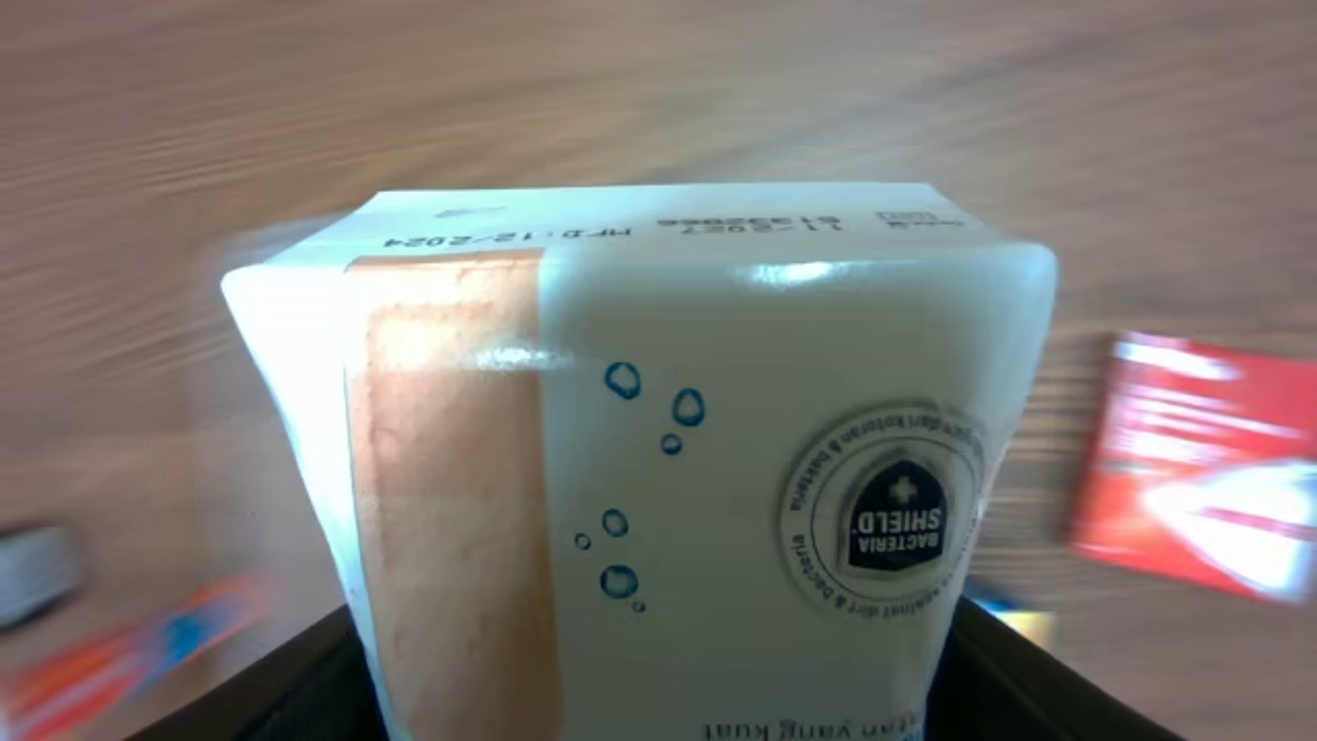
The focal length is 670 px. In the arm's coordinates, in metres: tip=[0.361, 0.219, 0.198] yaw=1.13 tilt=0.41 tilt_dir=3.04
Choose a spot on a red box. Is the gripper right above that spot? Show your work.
Red box: pixel (1200, 486)
Where the gripper would land: (651, 613)
Offset right in the image ≈ 0.179 m
Offset up in the image ≈ -0.015 m (measured in the arm's xy plane; from this camera angle, the point appears above the landing spot)
Image right, in the arm's axes = (cos(yaw), sin(yaw)) = (cos(1.13), sin(1.13)) = (0.427, 0.904)
Image up, in the arm's axes = (-sin(yaw), cos(yaw)) = (-0.904, 0.427)
Move = offset right × image right + offset up × image up = 0.179 × (0.427, 0.904) + (-0.015) × (-0.904, 0.427) = (0.090, 0.155) m
New position = tip + move = (0.361, 0.219) + (0.090, 0.155) = (0.451, 0.374) m
Length of the move = √(0.090² + 0.155²) = 0.179 m
Lined up (within 0.02 m)? 0.179 ≥ 0.02, so no
